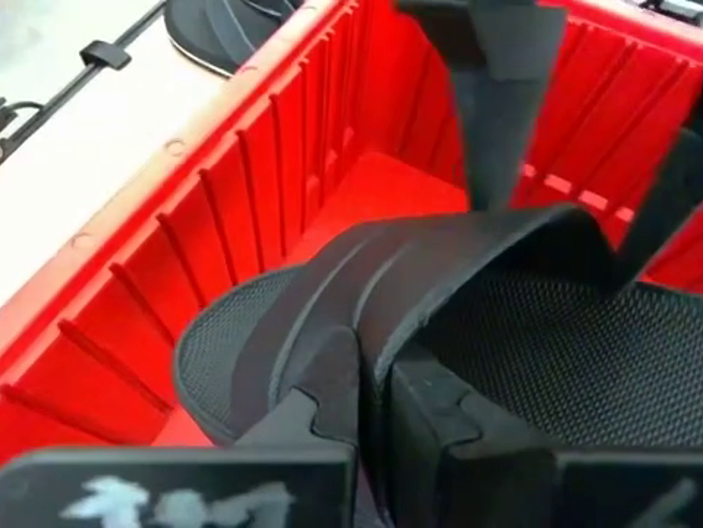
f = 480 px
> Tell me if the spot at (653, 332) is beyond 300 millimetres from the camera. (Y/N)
N
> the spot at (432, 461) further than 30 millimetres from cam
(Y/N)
Y
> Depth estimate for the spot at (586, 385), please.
134 millimetres
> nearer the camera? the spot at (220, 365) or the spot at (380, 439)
The spot at (380, 439)
